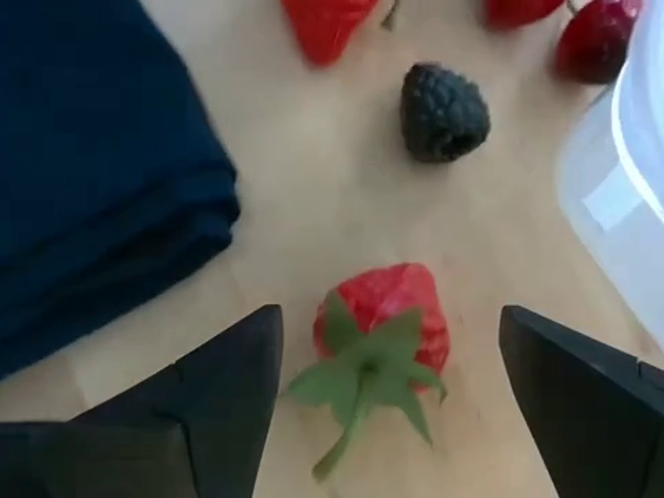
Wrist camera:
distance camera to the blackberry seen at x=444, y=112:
11.2 cm
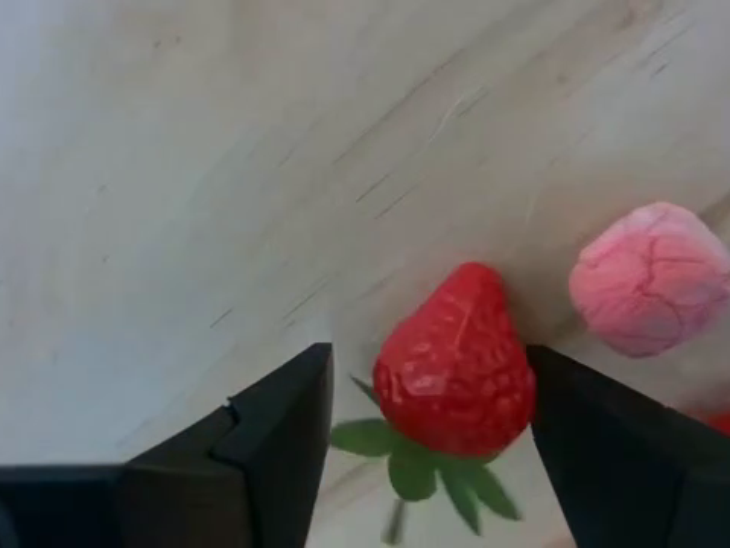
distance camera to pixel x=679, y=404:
11.4 cm
